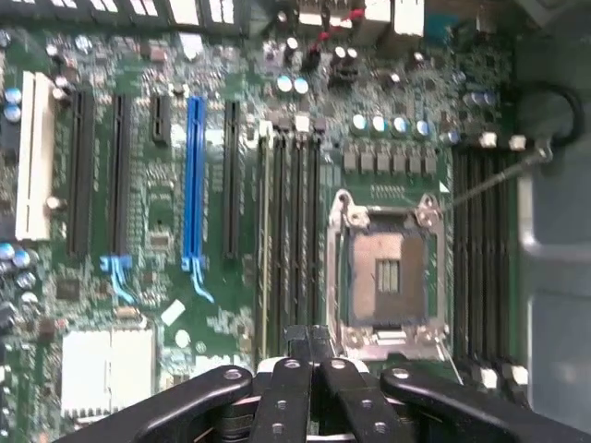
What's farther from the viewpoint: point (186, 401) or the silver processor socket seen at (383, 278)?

the silver processor socket seen at (383, 278)

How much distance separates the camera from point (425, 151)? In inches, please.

9.1 in

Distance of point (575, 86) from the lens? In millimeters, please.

203 mm

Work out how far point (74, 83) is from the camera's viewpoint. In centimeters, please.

20.1 cm

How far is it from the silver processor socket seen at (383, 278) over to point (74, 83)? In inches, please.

8.3 in

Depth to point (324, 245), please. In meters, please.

0.218 m

